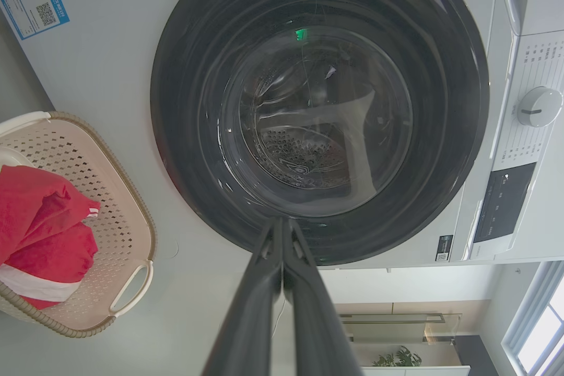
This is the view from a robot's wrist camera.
the basket near x=125, y=209 observed depth: 440 mm
the white dial near x=539, y=106 width, estimated: 49 mm
the door near x=187, y=131 distance to camera: 372 mm
